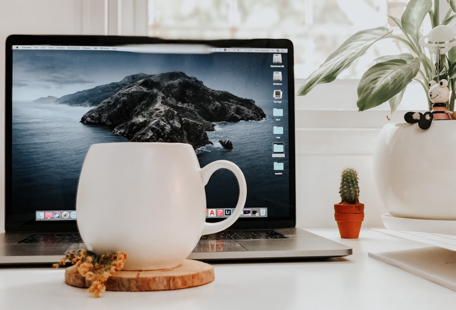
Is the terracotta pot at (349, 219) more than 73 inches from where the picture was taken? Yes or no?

No.

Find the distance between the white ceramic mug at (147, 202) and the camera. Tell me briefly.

It's about 19.2 inches away.

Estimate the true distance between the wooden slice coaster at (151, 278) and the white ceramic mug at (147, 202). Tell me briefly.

approx 2.2 inches

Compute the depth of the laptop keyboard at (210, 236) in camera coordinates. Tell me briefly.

It's 28.1 inches away.

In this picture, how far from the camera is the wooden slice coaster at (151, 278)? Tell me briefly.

I'd estimate 19.1 inches.

